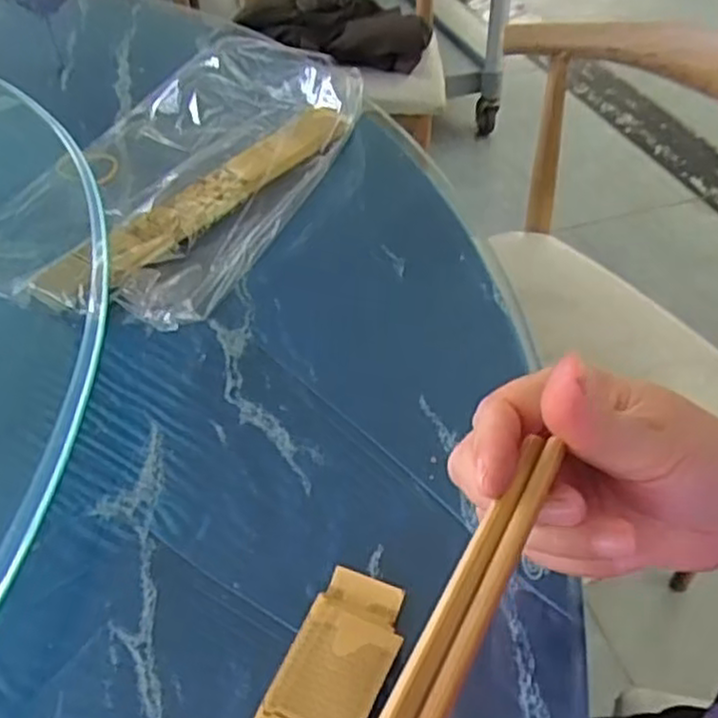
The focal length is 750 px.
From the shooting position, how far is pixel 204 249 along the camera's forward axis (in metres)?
0.473

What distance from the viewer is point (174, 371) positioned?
1.336ft

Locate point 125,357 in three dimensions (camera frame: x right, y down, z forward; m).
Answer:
(-0.128, -0.001, 0.417)

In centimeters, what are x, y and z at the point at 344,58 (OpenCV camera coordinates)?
(-2.5, -53.4, 132.0)

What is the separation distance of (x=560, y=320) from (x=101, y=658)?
681 mm

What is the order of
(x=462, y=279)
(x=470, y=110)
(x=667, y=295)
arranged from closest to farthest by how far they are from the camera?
(x=462, y=279), (x=667, y=295), (x=470, y=110)

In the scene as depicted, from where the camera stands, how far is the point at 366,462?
1.181ft

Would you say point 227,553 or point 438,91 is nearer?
point 227,553

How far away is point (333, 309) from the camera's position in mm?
435

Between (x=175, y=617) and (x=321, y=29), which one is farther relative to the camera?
(x=321, y=29)

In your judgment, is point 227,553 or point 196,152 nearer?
point 227,553

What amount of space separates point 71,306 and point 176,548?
161 millimetres

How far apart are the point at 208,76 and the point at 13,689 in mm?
428

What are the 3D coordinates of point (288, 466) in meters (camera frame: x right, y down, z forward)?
(-0.033, 0.051, 0.361)

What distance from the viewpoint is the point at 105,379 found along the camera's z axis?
0.407m

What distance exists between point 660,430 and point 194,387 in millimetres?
237

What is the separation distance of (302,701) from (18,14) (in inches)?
29.59

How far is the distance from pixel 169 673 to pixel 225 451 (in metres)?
0.106

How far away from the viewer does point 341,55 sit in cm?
132.0

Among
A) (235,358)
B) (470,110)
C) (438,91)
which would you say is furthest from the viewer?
(470,110)

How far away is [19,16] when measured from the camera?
29.82 inches

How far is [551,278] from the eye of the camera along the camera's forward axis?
0.918 metres

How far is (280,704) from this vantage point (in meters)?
0.273
